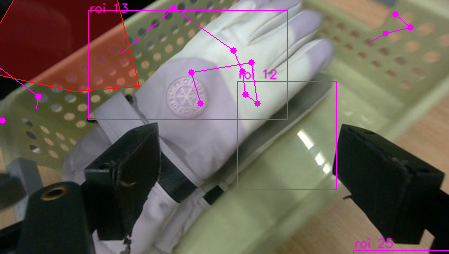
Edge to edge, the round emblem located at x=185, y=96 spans 29 millimetres.
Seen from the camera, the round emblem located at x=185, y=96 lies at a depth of 164 millimetres.
